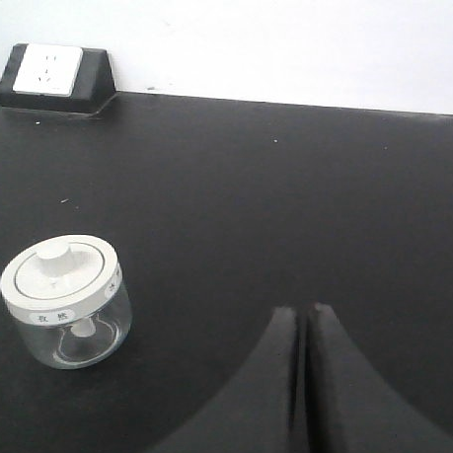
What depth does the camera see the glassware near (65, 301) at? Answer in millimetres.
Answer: roughly 336 millimetres
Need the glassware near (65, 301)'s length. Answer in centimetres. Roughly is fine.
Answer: roughly 10 centimetres
